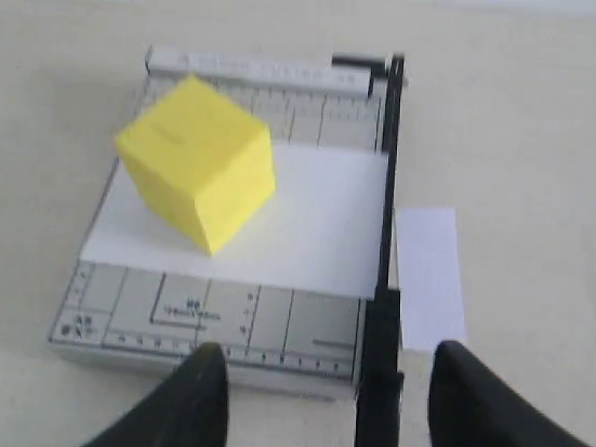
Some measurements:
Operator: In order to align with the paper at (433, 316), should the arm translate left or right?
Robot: Right.
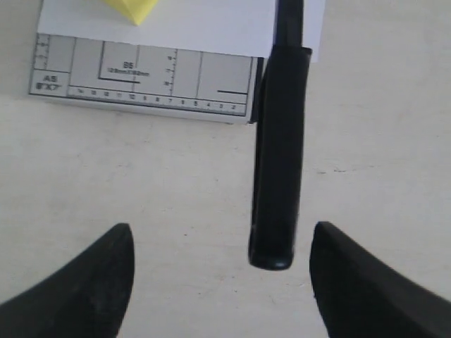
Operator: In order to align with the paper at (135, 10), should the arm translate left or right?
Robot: Left.
